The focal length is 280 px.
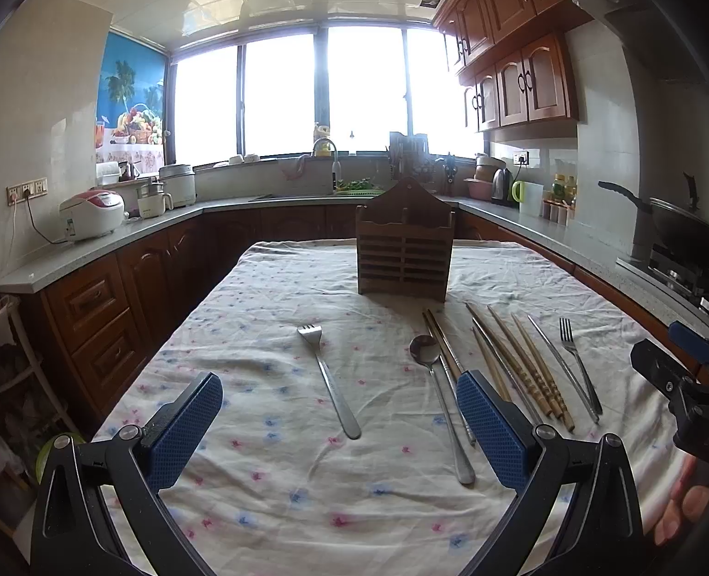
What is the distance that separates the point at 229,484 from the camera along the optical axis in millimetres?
150

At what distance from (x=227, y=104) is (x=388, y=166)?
1.406m

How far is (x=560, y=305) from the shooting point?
406mm

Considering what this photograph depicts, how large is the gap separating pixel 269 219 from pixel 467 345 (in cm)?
132.7

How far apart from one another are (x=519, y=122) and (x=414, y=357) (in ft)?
4.619

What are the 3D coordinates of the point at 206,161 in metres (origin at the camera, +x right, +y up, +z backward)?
(-1.200, 1.053, -1.949)

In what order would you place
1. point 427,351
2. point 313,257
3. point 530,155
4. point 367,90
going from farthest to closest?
point 367,90
point 530,155
point 313,257
point 427,351

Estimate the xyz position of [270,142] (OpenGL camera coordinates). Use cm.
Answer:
(-64.3, 113.4, -194.1)

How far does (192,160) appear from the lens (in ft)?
6.332

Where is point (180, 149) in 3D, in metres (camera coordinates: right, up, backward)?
(-1.466, 1.192, -1.883)

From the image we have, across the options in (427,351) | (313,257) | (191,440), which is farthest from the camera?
(313,257)

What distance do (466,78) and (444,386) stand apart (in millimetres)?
2068

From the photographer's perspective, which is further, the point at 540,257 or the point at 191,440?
the point at 540,257

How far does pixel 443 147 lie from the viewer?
6.362 feet

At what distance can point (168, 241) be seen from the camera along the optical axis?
43.38 inches

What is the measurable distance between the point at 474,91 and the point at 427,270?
178.1 cm

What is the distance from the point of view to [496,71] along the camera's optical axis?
111.3cm

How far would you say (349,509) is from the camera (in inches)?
5.59

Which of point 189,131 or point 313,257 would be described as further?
point 189,131

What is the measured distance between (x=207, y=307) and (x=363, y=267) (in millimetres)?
250

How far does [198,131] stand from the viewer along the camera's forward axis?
1.841 meters

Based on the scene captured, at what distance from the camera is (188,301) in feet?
4.304

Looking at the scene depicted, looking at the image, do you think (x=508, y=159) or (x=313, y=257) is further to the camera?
(x=508, y=159)
